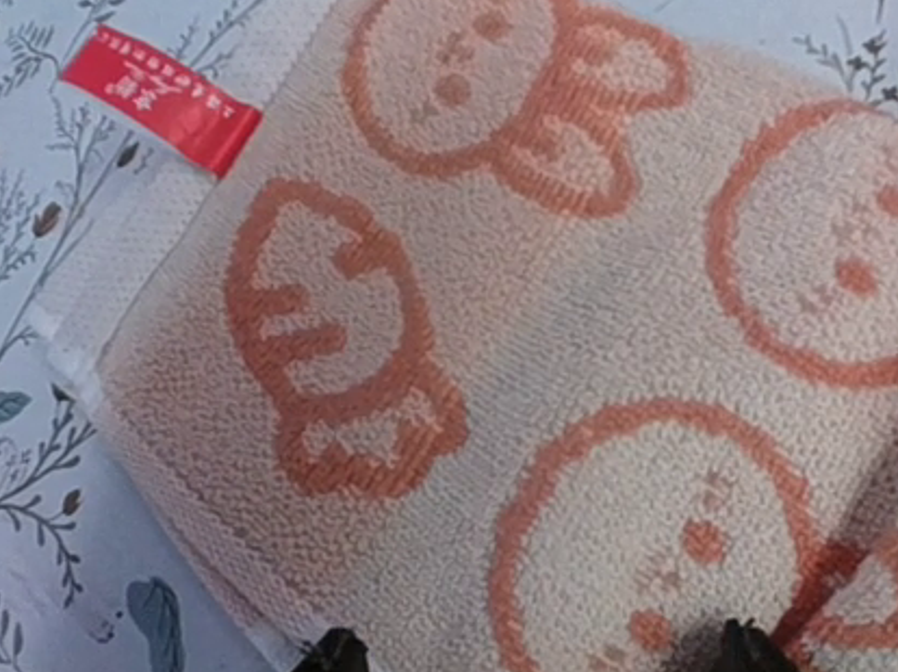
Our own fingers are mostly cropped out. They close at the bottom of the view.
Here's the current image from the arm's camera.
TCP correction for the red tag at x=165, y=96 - left 2.9 in and up 2.6 in
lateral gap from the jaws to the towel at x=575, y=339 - right 0.2 in
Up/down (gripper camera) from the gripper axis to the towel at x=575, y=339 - up
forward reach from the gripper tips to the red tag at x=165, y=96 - 2.8 in
